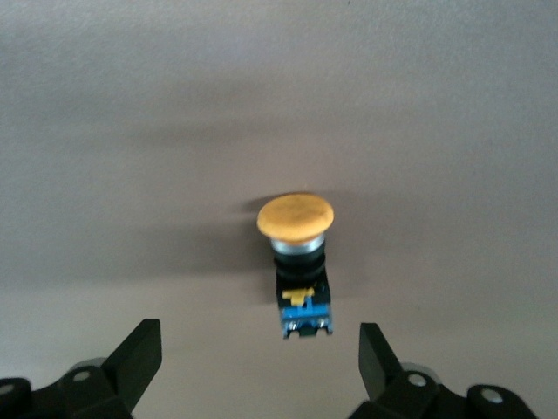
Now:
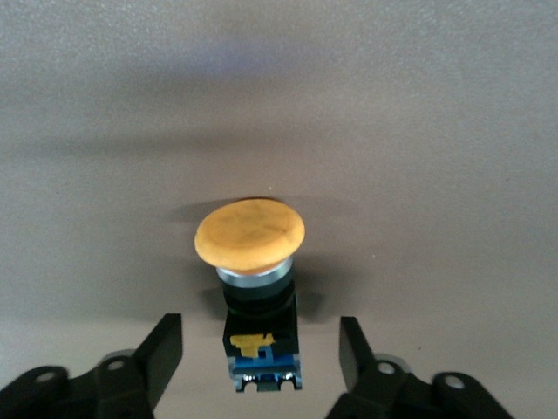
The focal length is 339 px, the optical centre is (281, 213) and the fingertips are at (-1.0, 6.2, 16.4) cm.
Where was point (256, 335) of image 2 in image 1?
[301, 288]
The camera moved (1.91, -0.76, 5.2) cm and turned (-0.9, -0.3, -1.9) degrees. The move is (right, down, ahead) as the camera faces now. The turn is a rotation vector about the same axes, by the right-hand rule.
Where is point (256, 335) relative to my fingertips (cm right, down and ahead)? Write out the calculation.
In image 1: (301, 288)
Lens distortion: small
With the camera's turn undone = (301, 288) rotated by (0.9, 0.3, 1.9) degrees = (300, 283)
Disparity in y = 283 − 335 = -52 px
Pixels from centre = 283 − 213 = 70 px
Depth = (focal length × move down − pixels from centre × move ahead) / disparity = (339 × (-0.76) − 70 × 5.2) / (-52) = (-257.64 − 364) / (-52) = -621.64 / (-52) = 12.0 cm
Right of the camera = (x − centre x) × depth / focal length = (256 − 281) × 12.0 / 339 = -0.9 cm
Down from the camera = (y − centre y) × depth / focal length = (335 − 213) × 12.0 / 339 = 4.3 cm
Offset = (right, down, depth) − fingertips = (-0.9, 4.3, 12.0) − (-1.0, 6.2, 16.4) = (0.1, -1.9, -4.4) cm
Between the fingers? no
